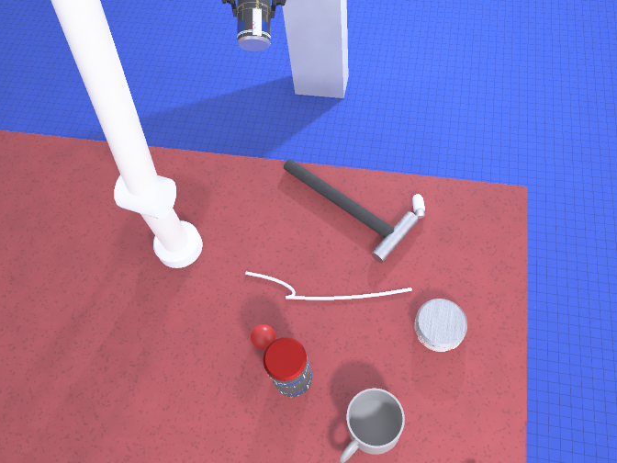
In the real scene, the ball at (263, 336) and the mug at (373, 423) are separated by 23 centimetres, point to point.
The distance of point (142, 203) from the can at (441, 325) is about 52 centimetres.
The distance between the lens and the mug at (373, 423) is 89 centimetres.
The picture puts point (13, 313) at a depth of 103 centimetres.
